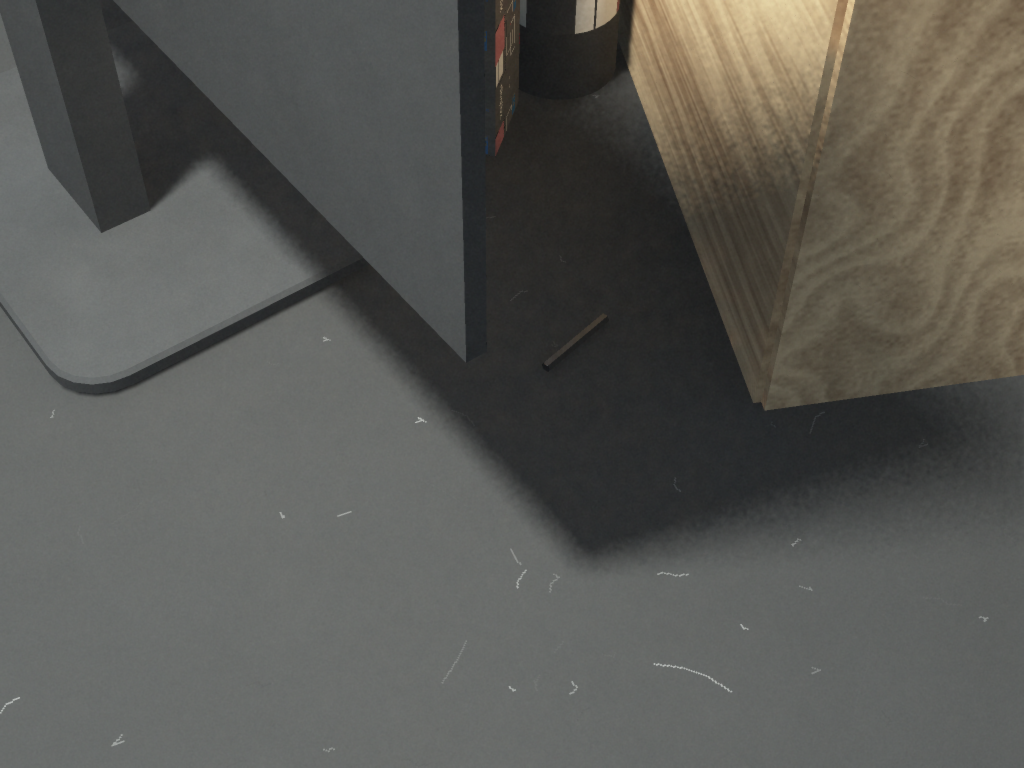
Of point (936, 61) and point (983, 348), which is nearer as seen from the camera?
point (936, 61)

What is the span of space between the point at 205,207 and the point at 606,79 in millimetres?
217

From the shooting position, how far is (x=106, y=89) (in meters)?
0.616

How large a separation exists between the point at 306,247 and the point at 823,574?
0.885 ft

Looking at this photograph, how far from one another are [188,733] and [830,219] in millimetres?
294

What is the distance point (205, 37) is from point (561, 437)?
8.37 inches

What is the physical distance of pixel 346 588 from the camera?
554mm

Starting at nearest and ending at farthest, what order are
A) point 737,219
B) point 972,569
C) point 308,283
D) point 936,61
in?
point 936,61
point 972,569
point 737,219
point 308,283

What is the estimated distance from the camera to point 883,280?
0.563m

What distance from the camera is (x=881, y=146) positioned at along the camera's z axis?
50.8 centimetres

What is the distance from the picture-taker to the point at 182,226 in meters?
0.667

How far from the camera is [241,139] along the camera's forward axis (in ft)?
2.319

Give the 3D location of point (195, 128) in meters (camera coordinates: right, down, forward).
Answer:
(-0.154, -0.124, 0.712)

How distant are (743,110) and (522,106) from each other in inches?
7.44

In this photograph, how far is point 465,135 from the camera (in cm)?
38.7

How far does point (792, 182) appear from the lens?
52.9cm

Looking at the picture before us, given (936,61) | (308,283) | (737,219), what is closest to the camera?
(936,61)

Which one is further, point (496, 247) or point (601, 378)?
point (496, 247)

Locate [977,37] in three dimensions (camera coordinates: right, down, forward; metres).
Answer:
(0.152, -0.113, 0.479)

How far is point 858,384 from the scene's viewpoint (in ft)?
2.003

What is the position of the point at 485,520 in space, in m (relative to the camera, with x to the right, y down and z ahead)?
(-0.010, 0.054, 0.575)

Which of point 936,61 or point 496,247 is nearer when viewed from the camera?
point 936,61

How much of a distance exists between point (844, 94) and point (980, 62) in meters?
0.047
